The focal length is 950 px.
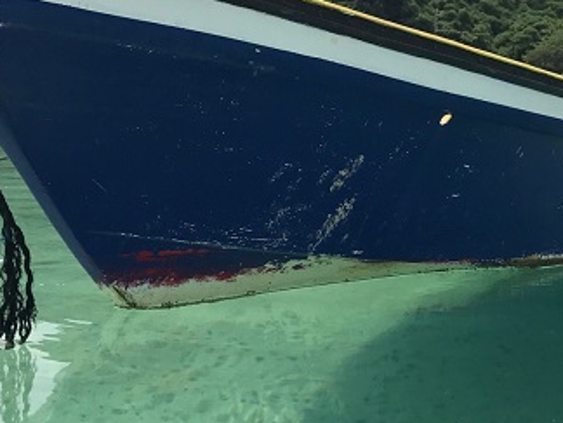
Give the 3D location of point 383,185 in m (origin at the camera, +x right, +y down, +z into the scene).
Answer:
(0.42, -0.11, 3.86)

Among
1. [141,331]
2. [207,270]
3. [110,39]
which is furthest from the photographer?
[141,331]

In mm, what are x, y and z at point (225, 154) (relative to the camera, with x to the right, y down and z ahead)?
(-200, -207, 3454)

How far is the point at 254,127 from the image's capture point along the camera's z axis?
3428 mm

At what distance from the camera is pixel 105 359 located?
14.0 ft

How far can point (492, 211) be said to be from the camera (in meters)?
4.37

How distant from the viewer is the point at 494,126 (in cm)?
410

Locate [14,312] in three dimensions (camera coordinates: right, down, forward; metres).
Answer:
(-1.01, 0.38, 3.76)

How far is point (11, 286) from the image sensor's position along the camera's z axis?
12.1 feet

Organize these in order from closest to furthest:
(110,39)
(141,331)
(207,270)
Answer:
(110,39)
(207,270)
(141,331)

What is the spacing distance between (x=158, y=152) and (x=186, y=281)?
59cm

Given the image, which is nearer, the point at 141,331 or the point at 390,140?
the point at 390,140

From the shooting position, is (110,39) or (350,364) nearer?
(110,39)

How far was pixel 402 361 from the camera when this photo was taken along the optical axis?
4.24 metres

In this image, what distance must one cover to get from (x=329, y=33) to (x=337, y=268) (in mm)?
1071

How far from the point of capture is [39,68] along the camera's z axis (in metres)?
3.10

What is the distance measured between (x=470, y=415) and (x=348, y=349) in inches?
40.4

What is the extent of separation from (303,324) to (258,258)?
3.91ft

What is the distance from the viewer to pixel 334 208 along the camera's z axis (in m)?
3.79

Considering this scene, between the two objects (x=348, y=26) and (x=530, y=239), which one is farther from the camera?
(x=530, y=239)

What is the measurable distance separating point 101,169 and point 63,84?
373 mm

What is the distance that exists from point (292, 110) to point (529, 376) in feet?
5.07

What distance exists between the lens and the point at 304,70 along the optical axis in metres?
3.38
